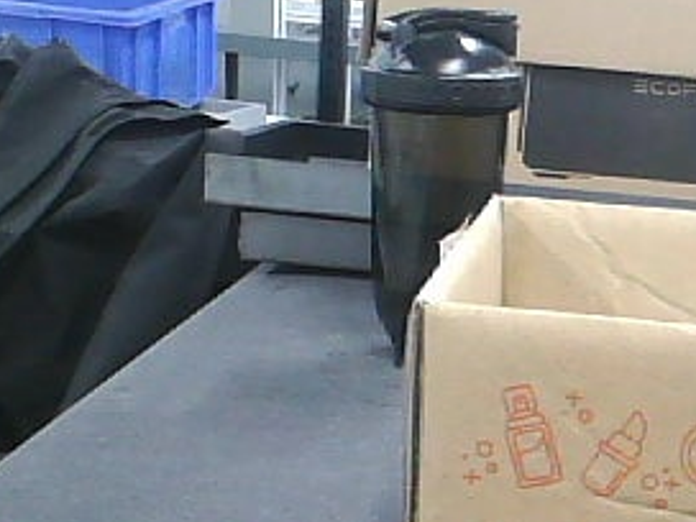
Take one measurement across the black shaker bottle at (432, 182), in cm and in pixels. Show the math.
Real span ≈ 7.2 cm
Opposite edges: (372, 186), (500, 179)
Apparent span = √((500 - 372)² + (186 - 179)²) = 128 px
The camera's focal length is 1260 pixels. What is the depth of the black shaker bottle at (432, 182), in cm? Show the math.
Distance from the camera = focal length · real span / apparent span = 1260 · 7.2 / 128 = 70.9 cm
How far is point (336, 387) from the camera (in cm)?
72.1
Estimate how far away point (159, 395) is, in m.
0.683
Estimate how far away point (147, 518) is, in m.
0.528
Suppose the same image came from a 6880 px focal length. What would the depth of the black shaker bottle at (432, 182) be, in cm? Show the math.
Distance from the camera = focal length · real span / apparent span = 6880 · 7.2 / 128 = 387.0 cm
